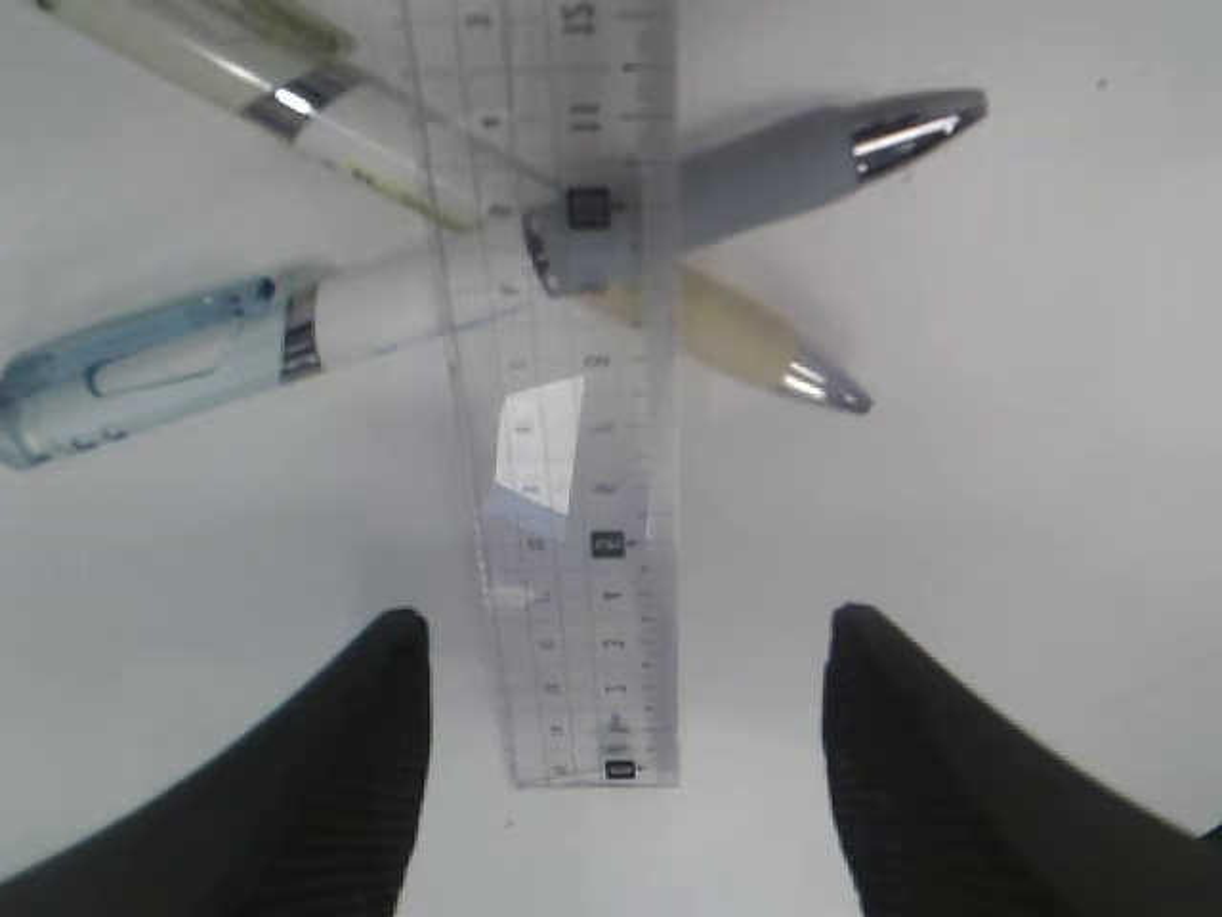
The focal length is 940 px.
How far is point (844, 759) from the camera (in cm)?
11.2
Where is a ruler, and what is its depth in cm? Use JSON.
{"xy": [558, 86], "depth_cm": 10.5}
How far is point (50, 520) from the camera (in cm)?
14.4
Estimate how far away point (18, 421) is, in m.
0.13
